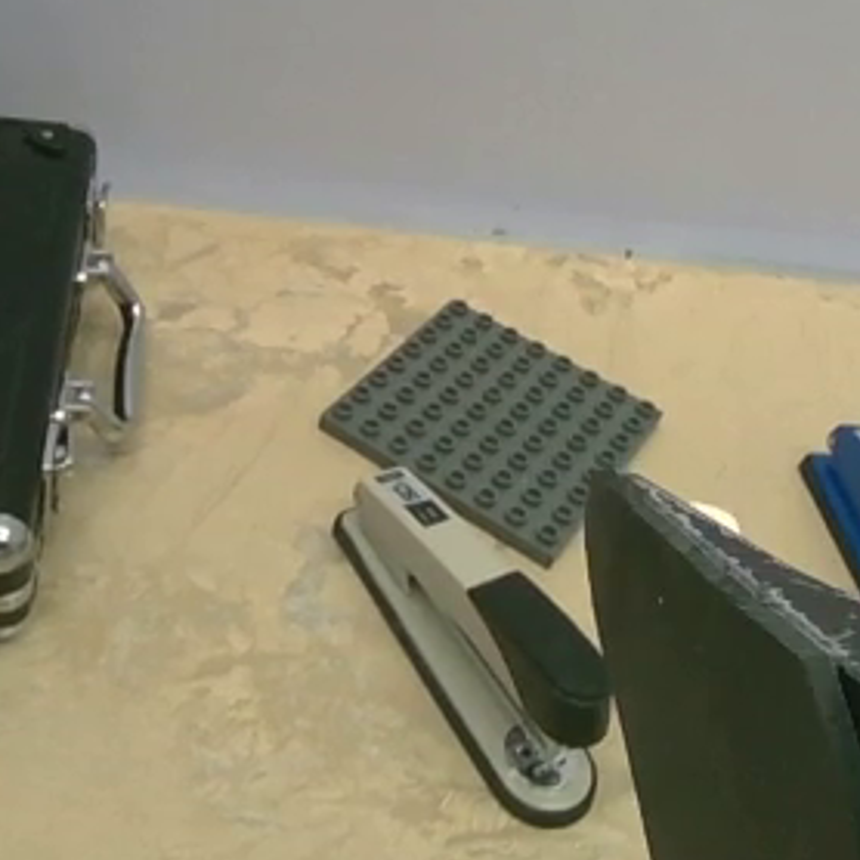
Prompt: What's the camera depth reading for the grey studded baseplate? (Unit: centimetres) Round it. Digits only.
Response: 59

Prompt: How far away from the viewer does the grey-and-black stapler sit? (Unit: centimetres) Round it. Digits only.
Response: 43

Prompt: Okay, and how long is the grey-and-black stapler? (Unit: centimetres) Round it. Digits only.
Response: 15

